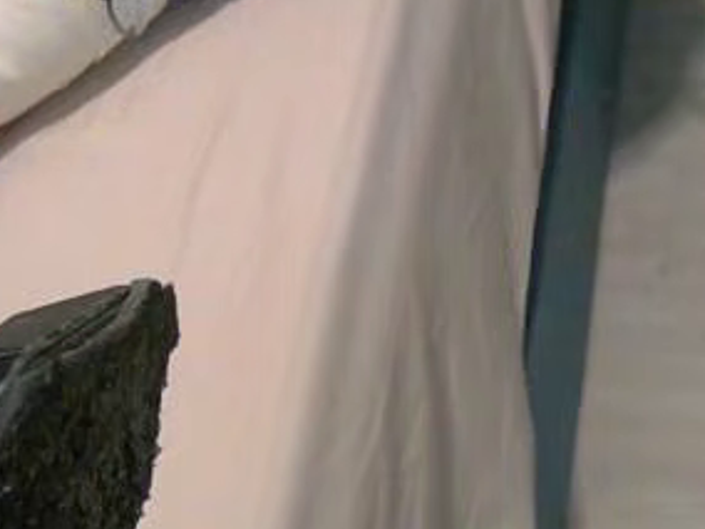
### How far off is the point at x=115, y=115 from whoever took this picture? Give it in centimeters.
approximately 54.8 cm

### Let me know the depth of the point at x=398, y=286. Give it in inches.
approximately 19.8 in

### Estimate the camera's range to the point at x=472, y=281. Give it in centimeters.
approximately 57.0 cm

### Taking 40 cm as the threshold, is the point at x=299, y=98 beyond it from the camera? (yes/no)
yes

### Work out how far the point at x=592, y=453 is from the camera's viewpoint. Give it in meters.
approximately 0.818 m

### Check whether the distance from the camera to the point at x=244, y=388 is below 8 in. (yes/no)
no

